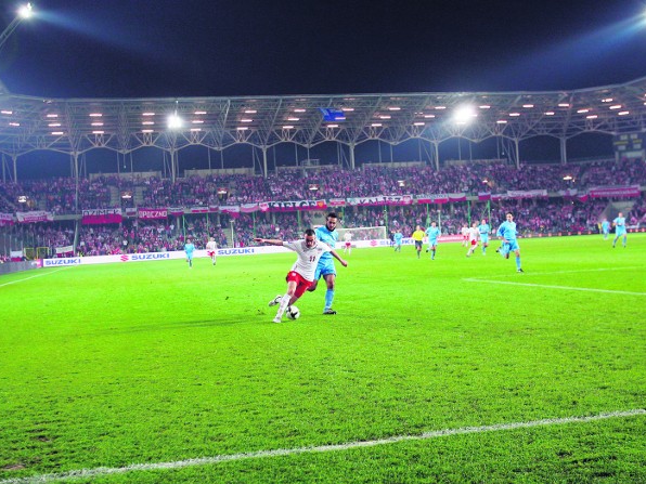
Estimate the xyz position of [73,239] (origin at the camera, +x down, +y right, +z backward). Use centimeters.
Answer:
(-23, -2656, -6484)

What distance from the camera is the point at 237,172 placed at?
253 ft

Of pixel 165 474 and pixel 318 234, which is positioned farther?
pixel 318 234

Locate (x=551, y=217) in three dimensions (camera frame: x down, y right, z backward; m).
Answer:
(-3.09, 28.22, -75.66)

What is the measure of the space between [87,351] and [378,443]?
6.62m

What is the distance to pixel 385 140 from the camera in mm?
76715

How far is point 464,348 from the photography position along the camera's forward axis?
28.2 feet

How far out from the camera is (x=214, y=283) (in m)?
23.6

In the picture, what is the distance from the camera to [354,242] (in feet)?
203

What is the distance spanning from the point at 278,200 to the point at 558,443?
65.8 meters

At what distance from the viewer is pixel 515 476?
4040mm

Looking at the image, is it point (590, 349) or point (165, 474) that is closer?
point (165, 474)

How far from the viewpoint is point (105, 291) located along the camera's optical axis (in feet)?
73.4

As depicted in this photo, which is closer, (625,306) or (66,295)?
(625,306)

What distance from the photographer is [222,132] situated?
70396mm

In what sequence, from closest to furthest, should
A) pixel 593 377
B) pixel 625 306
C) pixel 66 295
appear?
1. pixel 593 377
2. pixel 625 306
3. pixel 66 295

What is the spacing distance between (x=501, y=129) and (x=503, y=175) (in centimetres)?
597

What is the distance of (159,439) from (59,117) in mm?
62461

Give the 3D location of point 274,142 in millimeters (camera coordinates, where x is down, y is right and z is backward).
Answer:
(-12133, -5868, -74292)

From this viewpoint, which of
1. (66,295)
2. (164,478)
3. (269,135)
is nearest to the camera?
(164,478)

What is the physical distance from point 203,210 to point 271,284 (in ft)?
155

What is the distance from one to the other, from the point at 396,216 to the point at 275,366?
219ft

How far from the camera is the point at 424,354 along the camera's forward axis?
325 inches
